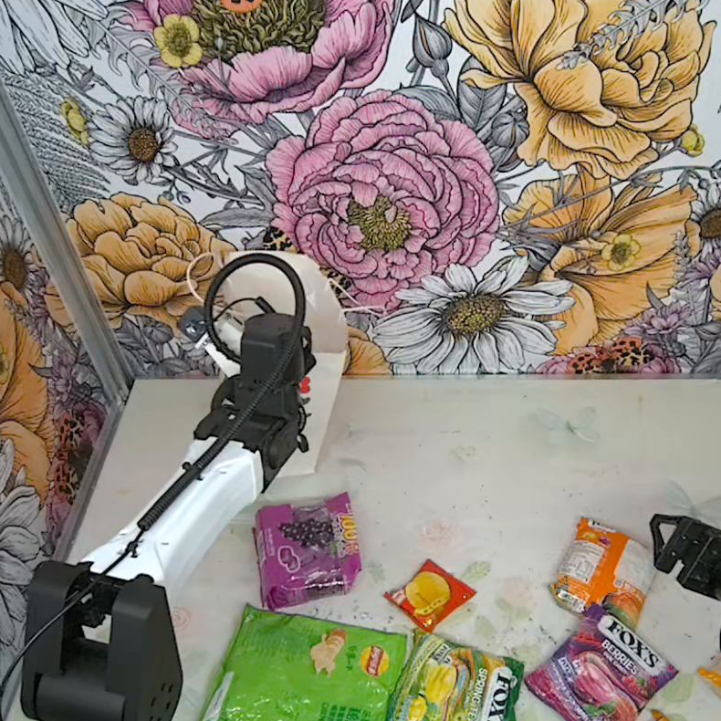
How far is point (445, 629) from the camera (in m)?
0.932
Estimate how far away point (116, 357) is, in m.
1.197
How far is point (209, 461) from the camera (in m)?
0.585
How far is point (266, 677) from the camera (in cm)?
86.9
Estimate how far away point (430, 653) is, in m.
0.882
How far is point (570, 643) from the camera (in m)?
0.896
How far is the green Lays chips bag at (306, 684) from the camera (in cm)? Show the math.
Physical span ≈ 22.5 cm
Edges: (219, 664), (394, 703)
Apparent span = √((394 − 219)² + (703 − 664)²) = 179 px
Focal length ≈ 690 px
Depth = focal length × physical span / apparent span = 690 × 22.5 / 179 = 86.7 cm
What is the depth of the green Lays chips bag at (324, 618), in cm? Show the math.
Physical span ≈ 23.2 cm
Edges: (238, 603), (409, 633)
Apparent span = √((409 − 238)² + (633 − 603)²) = 174 px
Depth = focal length × physical span / apparent span = 690 × 23.2 / 174 = 92.0 cm
